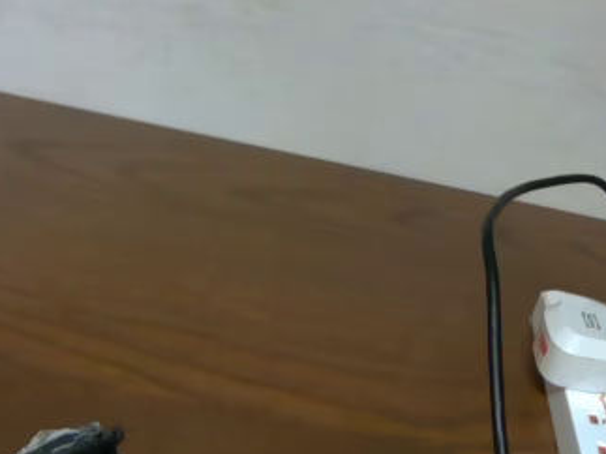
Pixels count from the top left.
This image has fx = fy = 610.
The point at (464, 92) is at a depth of 571 mm.
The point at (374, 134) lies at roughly 610 mm from the camera.
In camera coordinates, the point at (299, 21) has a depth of 576 mm.
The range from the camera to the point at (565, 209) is 598 mm.
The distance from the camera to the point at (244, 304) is 400 mm.
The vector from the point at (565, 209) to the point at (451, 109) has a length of 160 mm.
